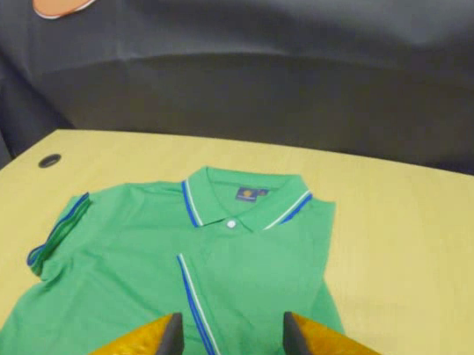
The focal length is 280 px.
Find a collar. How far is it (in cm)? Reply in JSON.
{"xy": [288, 195], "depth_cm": 38.2}
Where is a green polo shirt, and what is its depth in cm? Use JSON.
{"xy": [207, 245], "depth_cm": 31.7}
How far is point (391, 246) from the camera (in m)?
0.294
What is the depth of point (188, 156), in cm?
49.2
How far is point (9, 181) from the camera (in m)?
0.476
